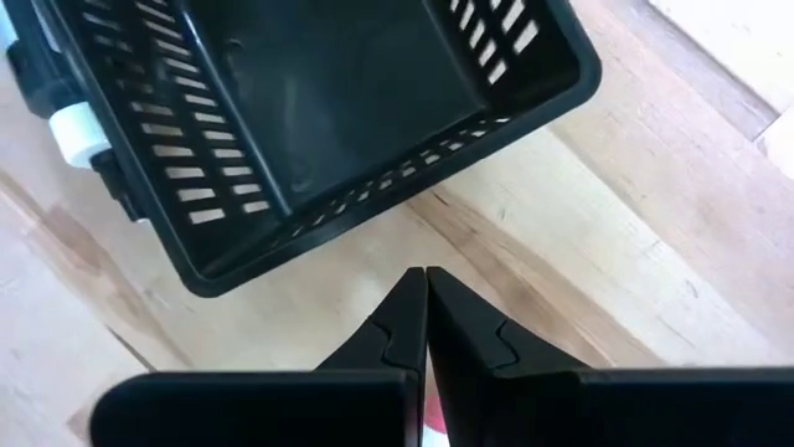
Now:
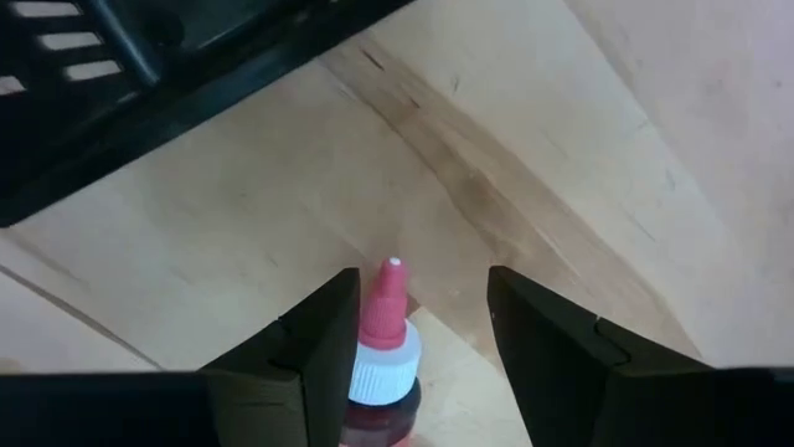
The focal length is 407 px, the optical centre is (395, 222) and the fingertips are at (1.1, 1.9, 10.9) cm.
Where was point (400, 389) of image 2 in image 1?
out of view
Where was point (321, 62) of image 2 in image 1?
[405, 203]
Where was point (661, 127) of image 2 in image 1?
[673, 245]
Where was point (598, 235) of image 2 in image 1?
[633, 335]
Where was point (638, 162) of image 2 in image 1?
[659, 273]
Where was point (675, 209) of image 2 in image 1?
[704, 314]
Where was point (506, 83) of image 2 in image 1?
[541, 213]
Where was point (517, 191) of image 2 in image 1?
[560, 298]
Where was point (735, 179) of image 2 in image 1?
[751, 288]
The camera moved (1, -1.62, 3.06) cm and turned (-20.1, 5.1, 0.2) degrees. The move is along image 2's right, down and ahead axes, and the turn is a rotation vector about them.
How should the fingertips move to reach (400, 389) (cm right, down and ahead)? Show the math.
Match in image 1: out of view, so can't triangulate
Depth ≈ 12.3 cm
Right of the camera = (x - centre x) · depth / focal length = (400 - 395) · 12.3 / 407 = 0.2 cm
Down from the camera = (y - centre y) · depth / focal length = (389 - 222) · 12.3 / 407 = 5.0 cm
Offset = (right, down, depth) - fingertips = (0.2, 5.0, 12.3) - (1.1, 1.9, 10.9) = (-0.9, 3.1, 1.4) cm
Between the fingers? no
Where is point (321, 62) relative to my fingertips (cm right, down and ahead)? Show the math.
Match in image 1: (405, 203)
Lens distortion: small
Corrected for the turn = (405, 203) rotated by (20.1, -5.1, -0.2) degrees = (367, 51)
Disparity in x = 367 - 321 = 46 px
Pixels from centre = 367 - 395 = -28 px
Depth = (focal length · move right - pixels from centre · move ahead) / disparity = (407 · 1 - (-28) · 3.06) / 46 = (407 - (-85.68)) / 46 = 492.68 / 46 = 10.7 cm
Right of the camera = (x - centre x) · depth / focal length = (321 - 395) · 10.7 / 407 = -1.9 cm
Down from the camera = (y - centre y) · depth / focal length = (62 - 222) · 10.7 / 407 = -4.2 cm
Offset = (right, down, depth) - fingertips = (-1.9, -4.2, 10.7) - (1.1, 1.9, 10.9) = (-3.0, -6.1, -0.2) cm
Between the fingers? no
